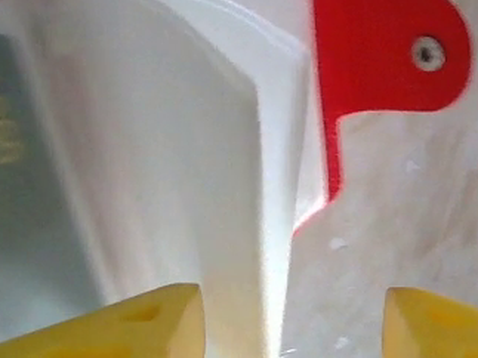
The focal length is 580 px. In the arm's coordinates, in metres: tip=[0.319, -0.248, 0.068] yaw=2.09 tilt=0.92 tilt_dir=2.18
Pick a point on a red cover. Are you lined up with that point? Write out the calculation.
Red cover: pixel (373, 15)
Spot straight below the gripper: (132, 226)
Gap right in the image ~ 0.077 m
Gap up in the image ~ 0.030 m
Image right, in the arm's axes = (cos(yaw), sin(yaw)) = (cos(2.09), sin(2.09)) = (-0.496, 0.868)
Image up, in the arm's axes = (-sin(yaw), cos(yaw)) = (-0.868, -0.496)
Move = gap right * image right + gap up * image up = 0.077 * (-0.496, 0.868) + 0.030 * (-0.868, -0.496) = (-0.064, 0.052) m
Goal = tip + move = (0.319, -0.248) + (-0.064, 0.052) = (0.255, -0.196) m
Length of the move = sqrt((-0.064)**2 + 0.052**2) = 0.082 m
Lined up (within 0.02 m)? 0.082 >= 0.02, so no
